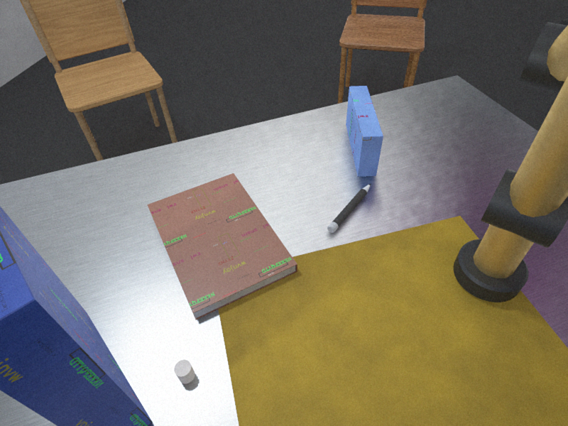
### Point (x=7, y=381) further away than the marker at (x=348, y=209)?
no

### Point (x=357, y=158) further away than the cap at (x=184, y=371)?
yes

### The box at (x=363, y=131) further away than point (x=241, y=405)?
yes

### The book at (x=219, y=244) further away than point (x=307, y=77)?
no

